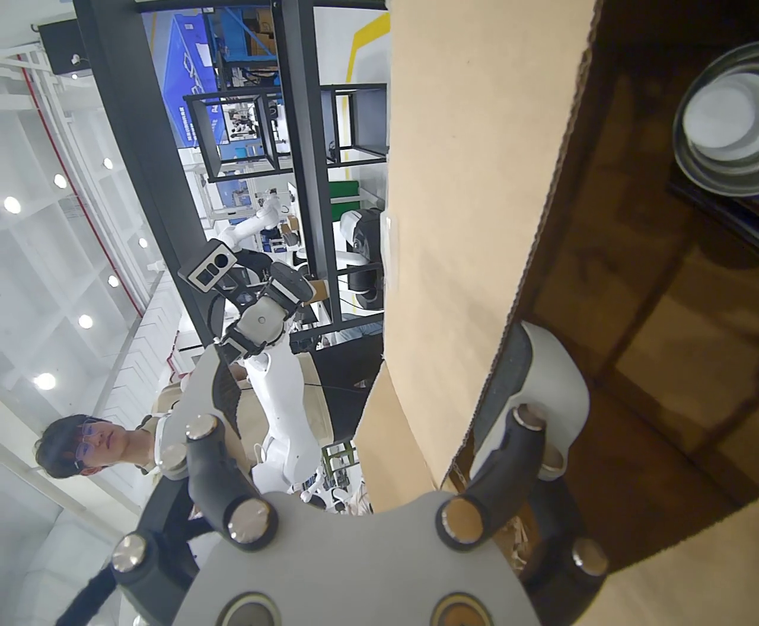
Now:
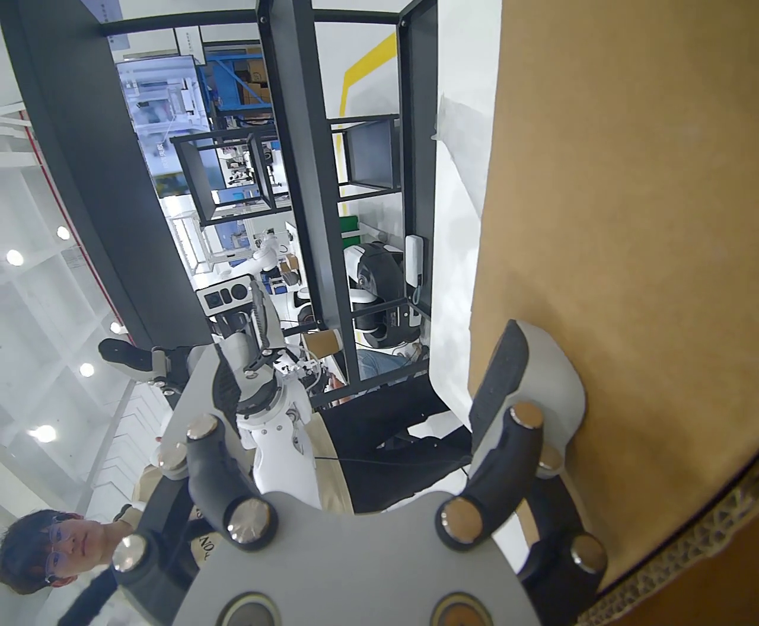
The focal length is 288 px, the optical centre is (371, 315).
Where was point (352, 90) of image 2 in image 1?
[360, 52]
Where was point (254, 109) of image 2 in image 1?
[261, 61]
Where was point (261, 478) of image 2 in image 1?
[263, 367]
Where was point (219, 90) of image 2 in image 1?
[226, 39]
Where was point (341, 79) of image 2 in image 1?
[350, 41]
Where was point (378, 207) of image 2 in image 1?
[378, 174]
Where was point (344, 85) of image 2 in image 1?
[352, 46]
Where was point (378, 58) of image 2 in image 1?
[385, 26]
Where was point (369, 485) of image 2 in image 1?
[346, 409]
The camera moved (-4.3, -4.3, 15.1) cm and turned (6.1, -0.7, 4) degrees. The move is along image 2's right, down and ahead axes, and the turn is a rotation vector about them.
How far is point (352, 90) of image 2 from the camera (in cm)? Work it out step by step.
Match in image 1: (360, 52)
Lens distortion: too large to triangulate
Estimated depth ~ 173.0 cm
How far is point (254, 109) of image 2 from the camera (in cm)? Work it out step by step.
Match in image 1: (261, 61)
Lens distortion: too large to triangulate
Estimated depth ~ 275.3 cm
